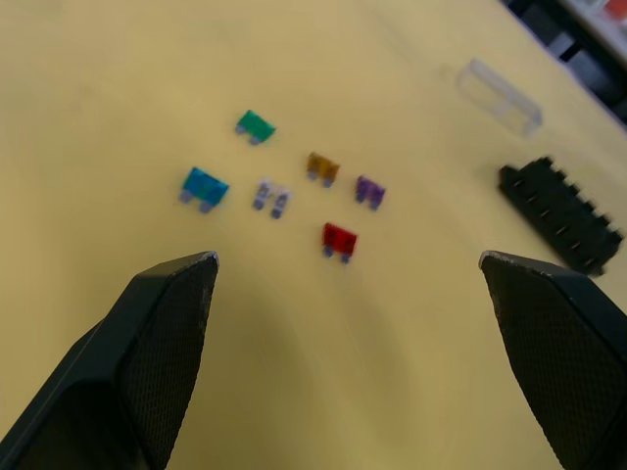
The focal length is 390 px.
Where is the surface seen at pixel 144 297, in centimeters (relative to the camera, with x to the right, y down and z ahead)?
(-3.0, 1.1, 6.8)

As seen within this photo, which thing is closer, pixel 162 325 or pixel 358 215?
pixel 162 325

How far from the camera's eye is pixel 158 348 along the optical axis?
0.215ft

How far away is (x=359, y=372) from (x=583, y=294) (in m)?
0.109

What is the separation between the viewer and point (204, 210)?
0.178 metres

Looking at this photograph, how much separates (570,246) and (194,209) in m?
0.269

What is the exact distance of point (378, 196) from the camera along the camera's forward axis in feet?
0.757

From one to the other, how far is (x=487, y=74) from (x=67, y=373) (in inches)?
16.38

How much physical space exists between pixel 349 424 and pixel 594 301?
0.106m

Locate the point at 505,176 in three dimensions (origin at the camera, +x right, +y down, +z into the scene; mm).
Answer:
(152, -46, 306)

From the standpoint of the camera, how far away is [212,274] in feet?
0.323

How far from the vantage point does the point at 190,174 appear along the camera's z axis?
0.590 feet

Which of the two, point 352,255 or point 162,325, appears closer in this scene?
point 162,325

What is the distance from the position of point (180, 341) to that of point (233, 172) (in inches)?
5.23

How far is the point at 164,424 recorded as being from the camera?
0.068 meters

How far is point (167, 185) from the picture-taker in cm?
17.6

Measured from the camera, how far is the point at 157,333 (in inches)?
2.58

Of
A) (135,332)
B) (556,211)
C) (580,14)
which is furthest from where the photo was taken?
(580,14)

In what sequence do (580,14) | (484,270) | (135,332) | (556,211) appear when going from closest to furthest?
(135,332) → (484,270) → (556,211) → (580,14)

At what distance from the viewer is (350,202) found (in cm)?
22.2

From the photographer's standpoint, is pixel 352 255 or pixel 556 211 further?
pixel 556 211

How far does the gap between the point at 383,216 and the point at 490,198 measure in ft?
0.380

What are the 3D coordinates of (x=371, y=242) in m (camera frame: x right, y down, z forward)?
(0.032, 0.004, 0.212)
